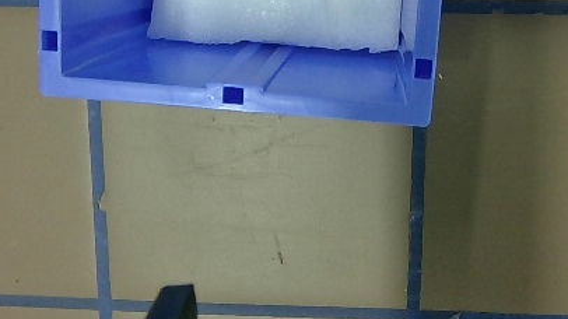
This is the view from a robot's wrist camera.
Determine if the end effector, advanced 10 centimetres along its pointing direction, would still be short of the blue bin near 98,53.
yep

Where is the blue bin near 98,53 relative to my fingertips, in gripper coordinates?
It's 14.9 centimetres to the left, 4.1 centimetres up and 20.9 centimetres forward in the gripper's frame.

